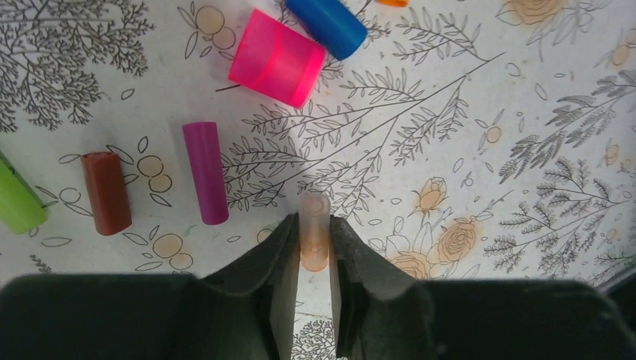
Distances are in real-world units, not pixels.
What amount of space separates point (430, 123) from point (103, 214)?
14.8cm

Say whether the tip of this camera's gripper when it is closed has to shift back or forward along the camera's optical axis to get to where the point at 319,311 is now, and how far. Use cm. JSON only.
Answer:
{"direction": "forward", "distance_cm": 2.9}

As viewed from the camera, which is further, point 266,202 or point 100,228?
point 266,202

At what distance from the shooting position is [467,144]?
17.0cm

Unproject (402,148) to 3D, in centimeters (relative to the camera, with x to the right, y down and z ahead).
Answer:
(4.1, -1.7, 16.0)

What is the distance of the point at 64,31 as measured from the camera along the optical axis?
0.353 ft

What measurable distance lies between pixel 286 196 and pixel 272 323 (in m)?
0.075

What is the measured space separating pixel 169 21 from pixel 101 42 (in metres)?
0.024

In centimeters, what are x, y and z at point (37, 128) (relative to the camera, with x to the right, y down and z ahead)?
(-10.1, -2.0, 11.4)

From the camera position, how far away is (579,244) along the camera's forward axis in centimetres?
22.7

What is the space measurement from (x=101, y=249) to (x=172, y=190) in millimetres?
39

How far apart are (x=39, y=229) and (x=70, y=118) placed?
1.83 inches

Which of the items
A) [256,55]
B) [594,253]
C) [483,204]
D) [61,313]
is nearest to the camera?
[61,313]

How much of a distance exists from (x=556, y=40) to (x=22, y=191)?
248 mm

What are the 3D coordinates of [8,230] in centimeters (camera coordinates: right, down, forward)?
(-11.9, 1.8, 12.2)

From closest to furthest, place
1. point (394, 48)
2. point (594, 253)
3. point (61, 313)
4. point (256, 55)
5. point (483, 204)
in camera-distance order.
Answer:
point (61, 313), point (256, 55), point (394, 48), point (483, 204), point (594, 253)

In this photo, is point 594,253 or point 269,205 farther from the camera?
point 594,253

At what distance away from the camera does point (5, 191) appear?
110 mm

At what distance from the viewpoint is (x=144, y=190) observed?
0.131 meters

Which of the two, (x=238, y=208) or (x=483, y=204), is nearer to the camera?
(x=238, y=208)

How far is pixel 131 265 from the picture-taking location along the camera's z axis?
140 millimetres

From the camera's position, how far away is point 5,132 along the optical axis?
11.2 centimetres

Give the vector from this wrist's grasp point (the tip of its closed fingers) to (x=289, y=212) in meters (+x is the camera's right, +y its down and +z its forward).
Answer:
(-0.012, -0.005, 0.004)

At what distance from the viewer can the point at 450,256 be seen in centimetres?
19.4

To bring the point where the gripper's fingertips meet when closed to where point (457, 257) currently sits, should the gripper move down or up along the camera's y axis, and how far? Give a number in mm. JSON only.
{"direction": "down", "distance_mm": 26}

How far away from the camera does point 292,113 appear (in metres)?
0.139

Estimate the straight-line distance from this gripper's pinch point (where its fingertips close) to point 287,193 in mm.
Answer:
19
